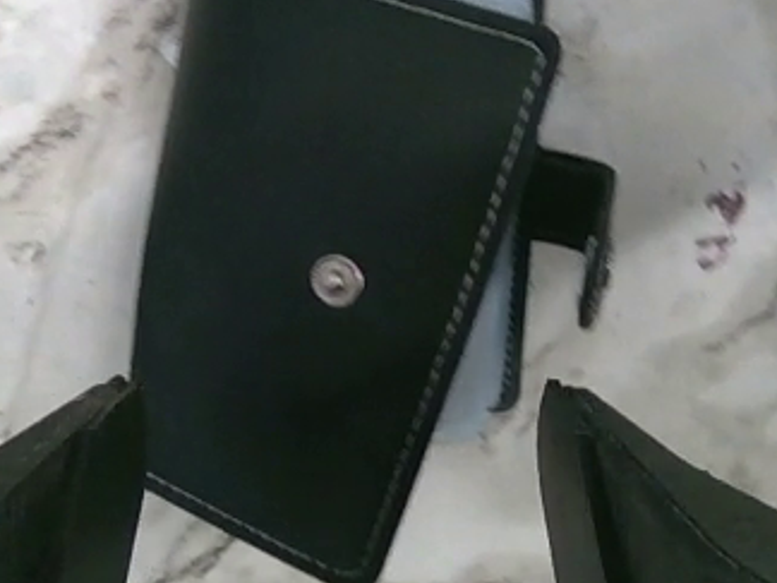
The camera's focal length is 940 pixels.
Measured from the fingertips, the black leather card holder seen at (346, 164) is 42 mm away.
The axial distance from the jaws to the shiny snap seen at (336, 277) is 26 mm.
